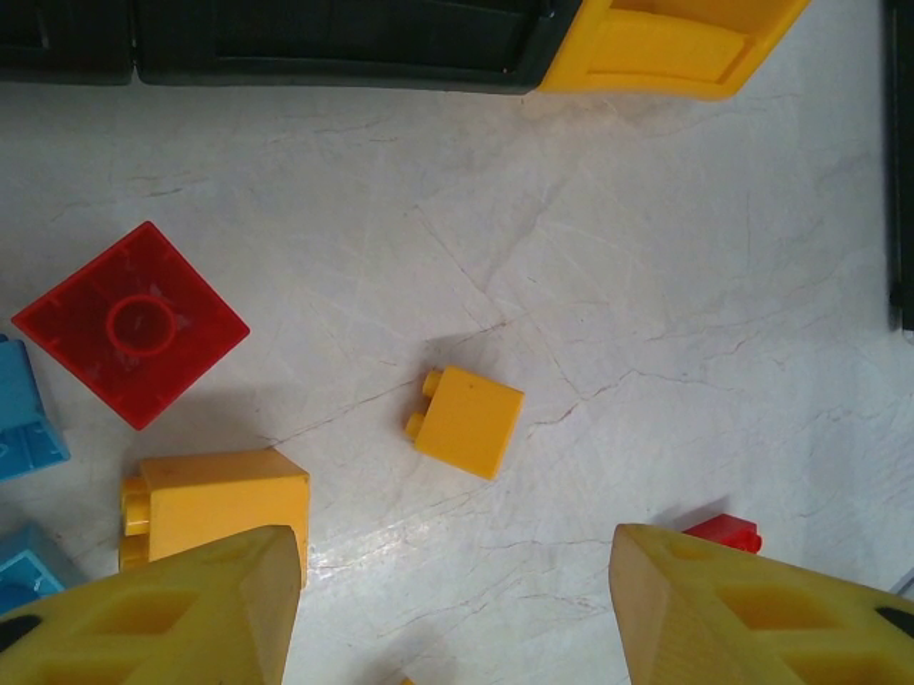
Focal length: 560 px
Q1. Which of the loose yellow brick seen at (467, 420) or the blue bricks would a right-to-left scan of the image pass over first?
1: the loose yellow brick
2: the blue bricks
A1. 1

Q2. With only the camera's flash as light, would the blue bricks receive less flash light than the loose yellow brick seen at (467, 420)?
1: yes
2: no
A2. 2

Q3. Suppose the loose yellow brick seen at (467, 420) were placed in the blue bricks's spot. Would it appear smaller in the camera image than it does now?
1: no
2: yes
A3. 1

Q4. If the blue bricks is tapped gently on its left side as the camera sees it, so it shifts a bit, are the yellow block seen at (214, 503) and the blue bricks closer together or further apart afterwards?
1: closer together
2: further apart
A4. 1

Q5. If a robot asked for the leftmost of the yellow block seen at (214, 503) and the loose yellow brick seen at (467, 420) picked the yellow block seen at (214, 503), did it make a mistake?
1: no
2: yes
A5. 1

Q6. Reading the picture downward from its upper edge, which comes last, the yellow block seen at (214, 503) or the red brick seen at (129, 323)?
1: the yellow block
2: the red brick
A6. 1

